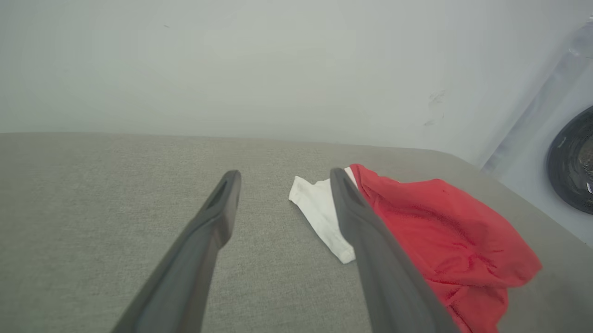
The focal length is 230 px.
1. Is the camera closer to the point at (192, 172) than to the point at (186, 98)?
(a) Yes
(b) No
(a) Yes
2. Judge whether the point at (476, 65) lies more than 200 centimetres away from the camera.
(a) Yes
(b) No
(b) No
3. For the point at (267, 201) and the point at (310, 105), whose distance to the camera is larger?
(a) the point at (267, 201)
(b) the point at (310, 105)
(b) the point at (310, 105)
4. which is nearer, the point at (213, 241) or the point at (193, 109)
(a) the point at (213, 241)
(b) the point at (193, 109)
(a) the point at (213, 241)
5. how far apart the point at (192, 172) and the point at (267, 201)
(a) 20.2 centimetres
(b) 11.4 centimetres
(b) 11.4 centimetres
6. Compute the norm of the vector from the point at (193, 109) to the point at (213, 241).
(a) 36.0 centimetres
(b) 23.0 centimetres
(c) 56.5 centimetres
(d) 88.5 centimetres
(c) 56.5 centimetres
